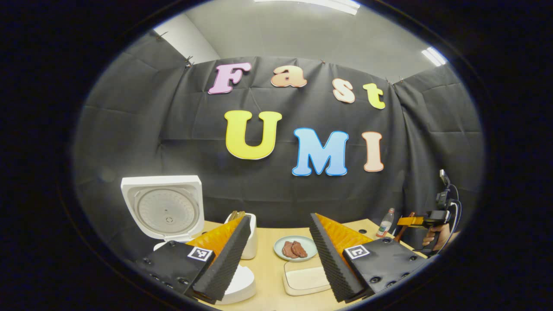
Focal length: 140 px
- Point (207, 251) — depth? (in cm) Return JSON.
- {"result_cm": 6.5}
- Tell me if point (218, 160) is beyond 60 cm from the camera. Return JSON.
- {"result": true}
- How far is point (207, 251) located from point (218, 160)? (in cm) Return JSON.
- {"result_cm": 80.5}
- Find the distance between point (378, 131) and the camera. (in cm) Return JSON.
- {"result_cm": 83.2}
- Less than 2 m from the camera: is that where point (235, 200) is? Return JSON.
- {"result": true}
